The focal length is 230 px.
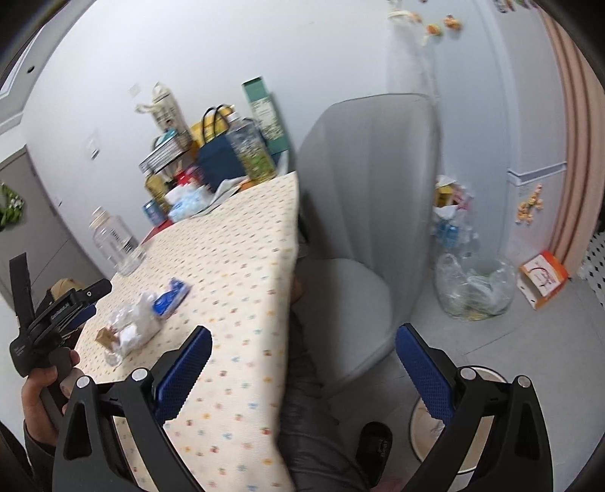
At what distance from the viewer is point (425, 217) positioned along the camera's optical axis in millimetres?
314

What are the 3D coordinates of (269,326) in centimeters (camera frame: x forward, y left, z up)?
(26.0, 3.9, -7.9)

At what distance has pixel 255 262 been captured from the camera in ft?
1.150

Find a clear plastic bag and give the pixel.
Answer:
[472, 287]

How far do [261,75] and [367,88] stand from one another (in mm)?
469

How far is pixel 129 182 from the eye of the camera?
40.48 inches

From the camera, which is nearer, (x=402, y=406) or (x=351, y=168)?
(x=351, y=168)

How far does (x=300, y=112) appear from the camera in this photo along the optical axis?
883 millimetres

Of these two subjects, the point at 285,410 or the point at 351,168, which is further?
the point at 351,168

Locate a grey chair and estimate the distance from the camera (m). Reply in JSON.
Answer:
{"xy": [362, 211], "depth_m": 0.585}

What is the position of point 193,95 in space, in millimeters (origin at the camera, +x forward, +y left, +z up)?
(788, 506, 747)

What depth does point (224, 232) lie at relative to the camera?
48.5 cm

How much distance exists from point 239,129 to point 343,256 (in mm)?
499

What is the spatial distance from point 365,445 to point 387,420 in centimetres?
13.6

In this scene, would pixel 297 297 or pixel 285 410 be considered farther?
pixel 297 297

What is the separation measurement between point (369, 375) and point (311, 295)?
1.498 feet

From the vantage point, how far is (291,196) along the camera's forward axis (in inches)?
20.41

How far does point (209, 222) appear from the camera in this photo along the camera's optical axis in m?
0.568

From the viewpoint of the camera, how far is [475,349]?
2.259 feet

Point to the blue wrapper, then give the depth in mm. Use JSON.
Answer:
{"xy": [170, 297], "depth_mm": 335}
